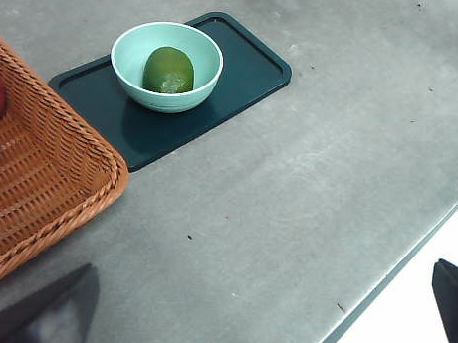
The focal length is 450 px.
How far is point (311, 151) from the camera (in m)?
0.528
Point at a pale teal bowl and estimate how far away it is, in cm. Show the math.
Pixel: (131, 51)
Endpoints: (115, 40), (213, 89)
Size in pixels = √((213 − 115)² + (89 − 40)²) = 110 px
Physical size ≈ 12.2 cm
Distance = focal length × physical size / size in pixels = 450 × 12.2 / 110 = 49.9 cm
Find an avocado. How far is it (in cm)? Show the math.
Pixel: (168, 69)
Endpoints: (144, 70), (193, 70)
Size in pixels = 193 − 144 = 49 px
Physical size ≈ 5.4 cm
Distance = focal length × physical size / size in pixels = 450 × 5.4 / 49 = 49.6 cm
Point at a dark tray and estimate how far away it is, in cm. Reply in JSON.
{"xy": [250, 71], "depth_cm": 59.1}
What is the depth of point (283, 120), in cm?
55.1
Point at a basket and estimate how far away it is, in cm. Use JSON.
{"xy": [41, 185], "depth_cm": 44.2}
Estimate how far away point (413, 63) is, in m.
0.651
